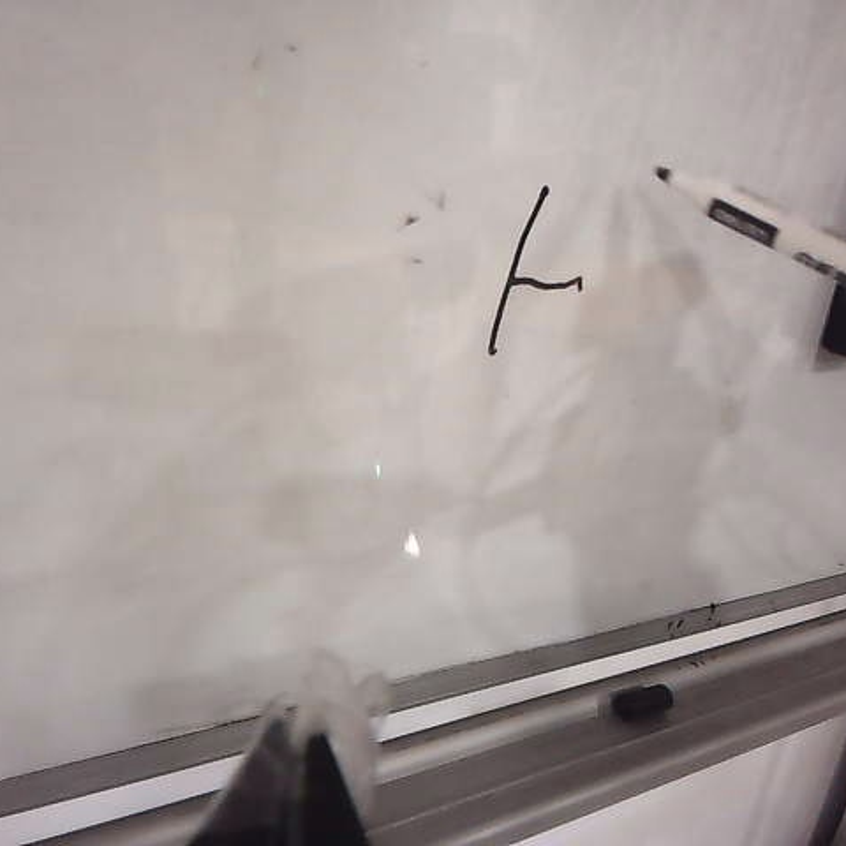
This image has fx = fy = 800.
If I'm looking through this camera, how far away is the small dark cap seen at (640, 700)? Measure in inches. 18.5 inches
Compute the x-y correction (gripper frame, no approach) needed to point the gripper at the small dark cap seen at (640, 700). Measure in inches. right 6.5 inches and down 11.4 inches
